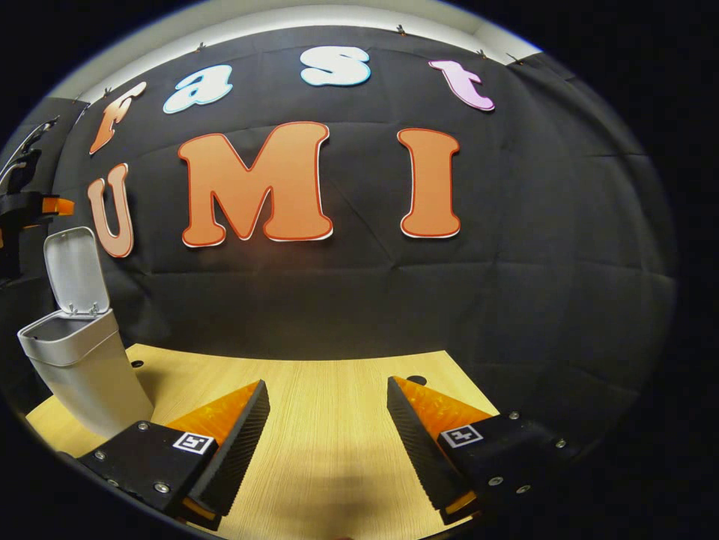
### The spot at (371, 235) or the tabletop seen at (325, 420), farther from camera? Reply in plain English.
Looks like the spot at (371, 235).

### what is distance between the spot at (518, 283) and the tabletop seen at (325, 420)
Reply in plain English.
approx 0.652 m

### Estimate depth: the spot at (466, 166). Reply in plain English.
That's 0.502 m.

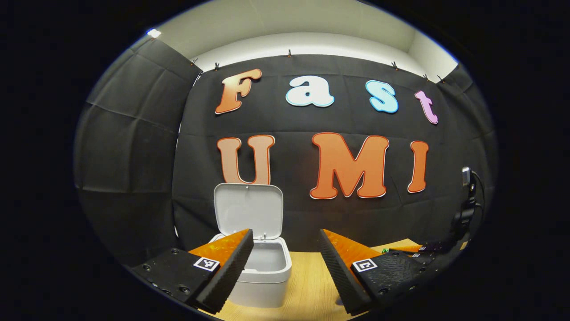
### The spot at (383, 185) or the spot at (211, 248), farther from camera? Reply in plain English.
Looks like the spot at (383, 185).

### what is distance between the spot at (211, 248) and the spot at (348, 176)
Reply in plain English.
approx 0.627 m

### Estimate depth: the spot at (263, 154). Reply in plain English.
That's 0.667 m.

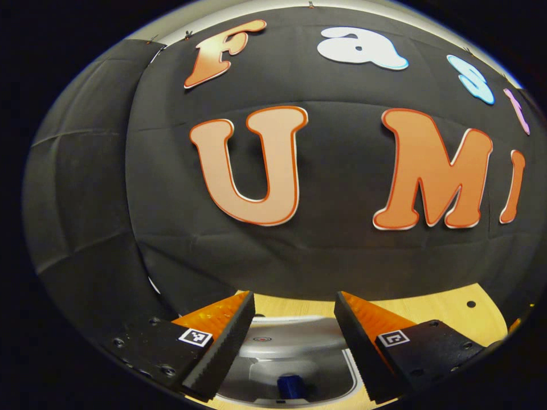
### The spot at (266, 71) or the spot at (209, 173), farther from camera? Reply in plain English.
Looks like the spot at (209, 173).

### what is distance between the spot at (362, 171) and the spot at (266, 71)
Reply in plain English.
approx 0.392 m

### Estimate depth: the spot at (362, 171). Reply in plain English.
That's 0.377 m.

